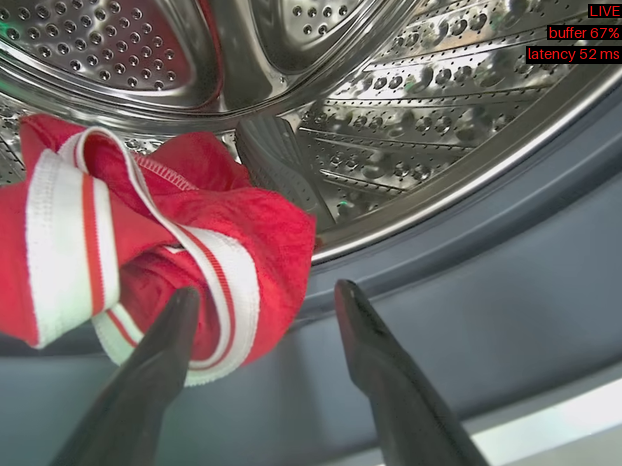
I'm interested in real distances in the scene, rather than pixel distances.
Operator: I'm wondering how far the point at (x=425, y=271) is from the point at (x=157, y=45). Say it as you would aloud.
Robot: Twelve inches.
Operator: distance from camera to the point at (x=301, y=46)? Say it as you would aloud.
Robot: Thirteen inches.
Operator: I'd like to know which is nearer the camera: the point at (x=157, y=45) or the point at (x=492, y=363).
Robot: The point at (x=492, y=363).
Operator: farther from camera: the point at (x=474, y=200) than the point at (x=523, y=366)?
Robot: Yep.
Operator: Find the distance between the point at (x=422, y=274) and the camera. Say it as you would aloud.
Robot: Six inches.
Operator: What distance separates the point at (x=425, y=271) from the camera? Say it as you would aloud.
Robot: Six inches.
